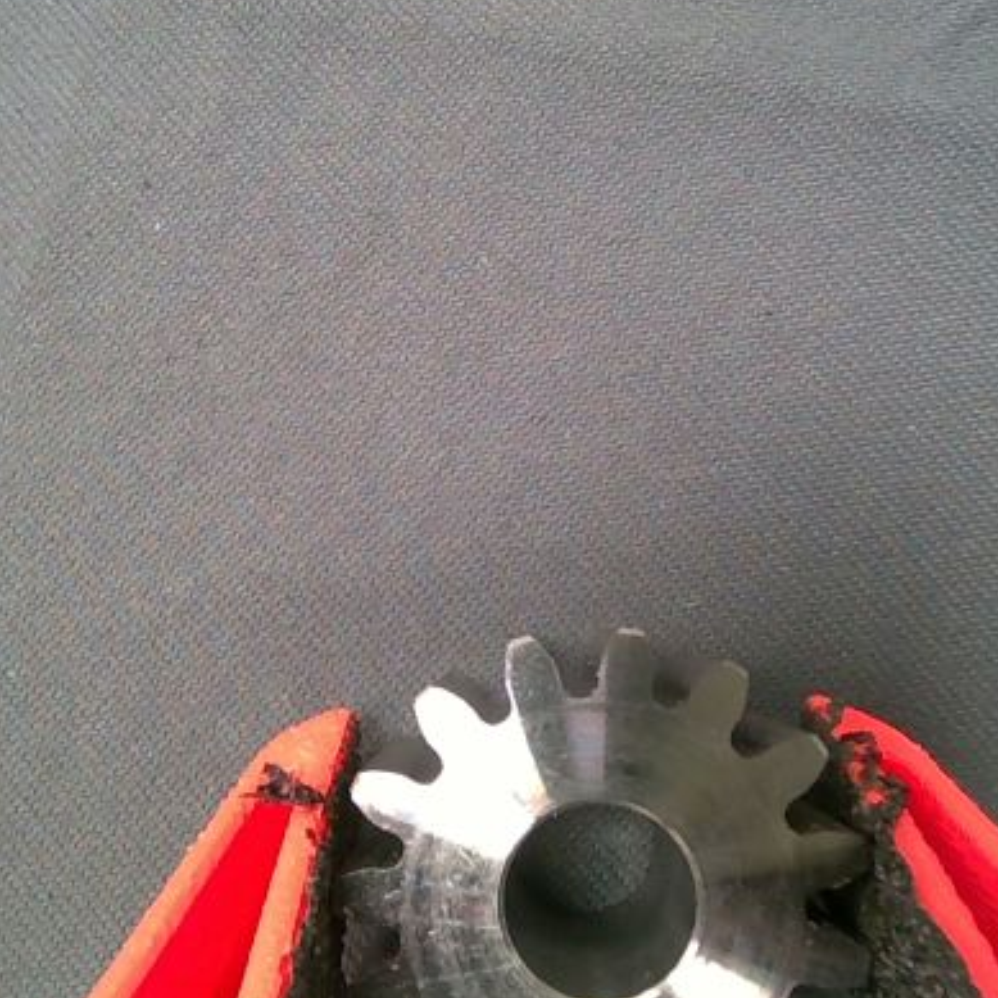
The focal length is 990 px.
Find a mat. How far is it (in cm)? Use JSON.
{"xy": [437, 262], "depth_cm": 10.7}
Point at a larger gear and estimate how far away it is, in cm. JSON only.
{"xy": [604, 881], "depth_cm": 8.4}
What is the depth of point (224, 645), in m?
0.101
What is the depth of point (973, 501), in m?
0.104
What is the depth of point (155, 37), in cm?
10.9
